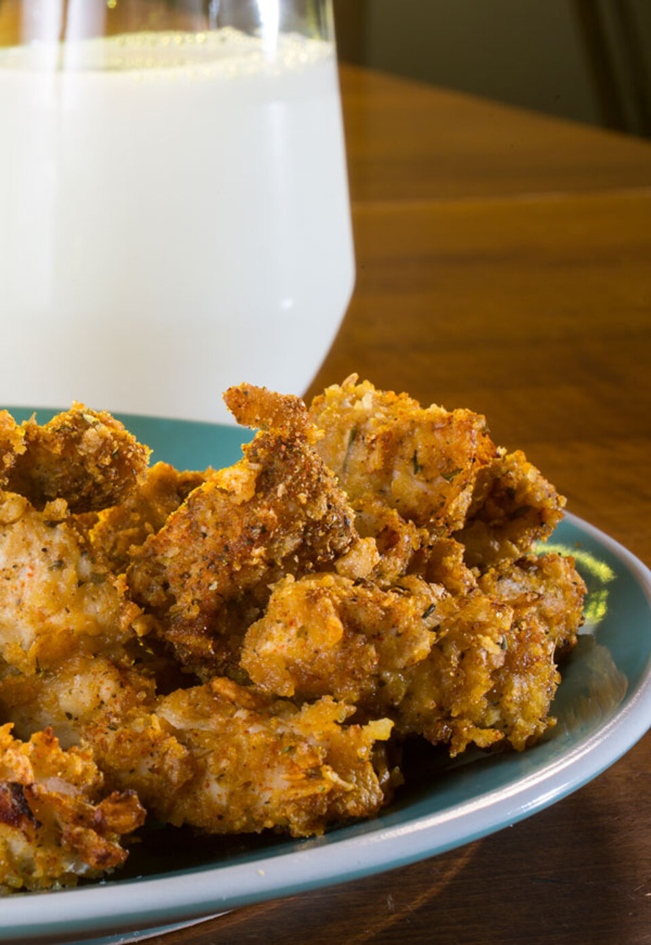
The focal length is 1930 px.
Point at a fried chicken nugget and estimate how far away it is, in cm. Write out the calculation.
Position in the image: (243, 535)
Endpoints: (175, 651), (306, 410)
Apparent size = sqrt((306 - 175)^2 + (651 - 410)^2) = 274 px
True size ≈ 4.8 cm
Distance from the camera = focal length * true size / apparent size = 1930 * 4.8 / 274 = 33.8 cm
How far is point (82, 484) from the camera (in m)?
0.341
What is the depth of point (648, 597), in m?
0.388
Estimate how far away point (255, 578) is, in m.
0.338
